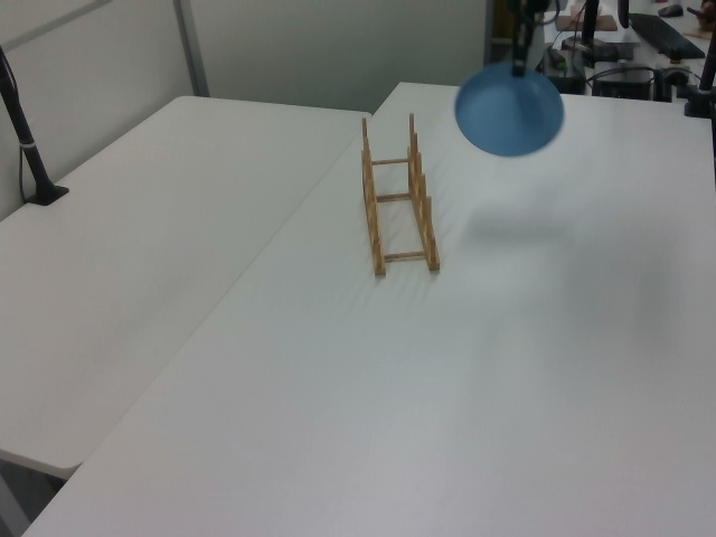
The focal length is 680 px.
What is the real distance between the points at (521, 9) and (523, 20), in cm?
2.0
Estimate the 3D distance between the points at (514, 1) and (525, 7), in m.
0.021
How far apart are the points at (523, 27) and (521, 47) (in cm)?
3.4
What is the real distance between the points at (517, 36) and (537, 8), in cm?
6.0
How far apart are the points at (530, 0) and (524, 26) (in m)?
0.046
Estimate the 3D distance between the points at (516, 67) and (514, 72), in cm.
1.6
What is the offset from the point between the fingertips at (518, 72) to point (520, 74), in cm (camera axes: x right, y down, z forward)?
0.2, 0.6, -0.8
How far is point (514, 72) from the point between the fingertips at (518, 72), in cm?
1.3
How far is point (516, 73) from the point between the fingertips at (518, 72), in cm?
1.6
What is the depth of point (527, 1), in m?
1.142
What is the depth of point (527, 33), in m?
1.180
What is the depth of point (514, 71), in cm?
126.7
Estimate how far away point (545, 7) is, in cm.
116.0
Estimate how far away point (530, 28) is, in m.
1.192
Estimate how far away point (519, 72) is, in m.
1.259
